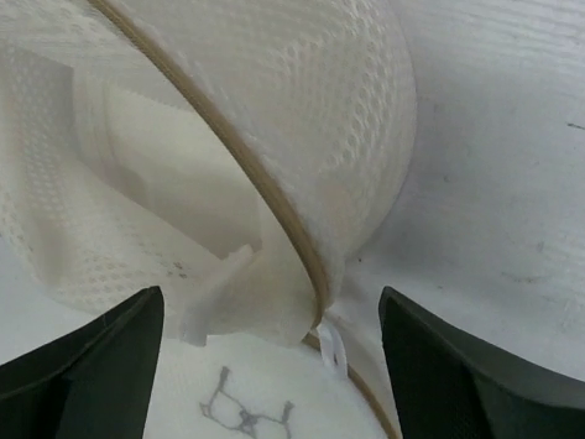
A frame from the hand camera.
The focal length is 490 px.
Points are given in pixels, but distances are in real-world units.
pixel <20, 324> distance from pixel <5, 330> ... 0.018 m.
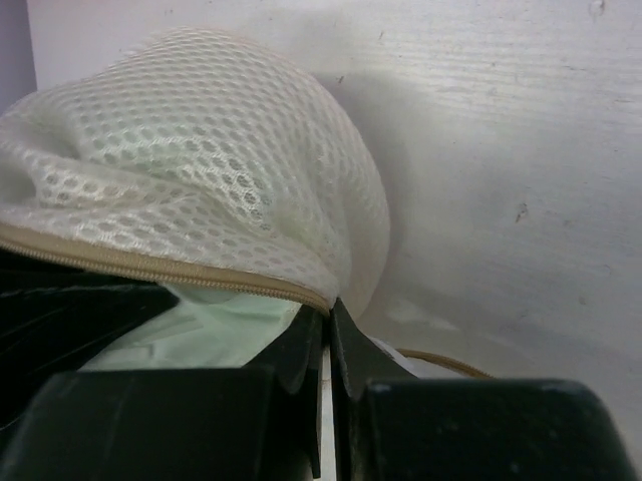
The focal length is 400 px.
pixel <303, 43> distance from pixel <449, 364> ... 0.167 m.
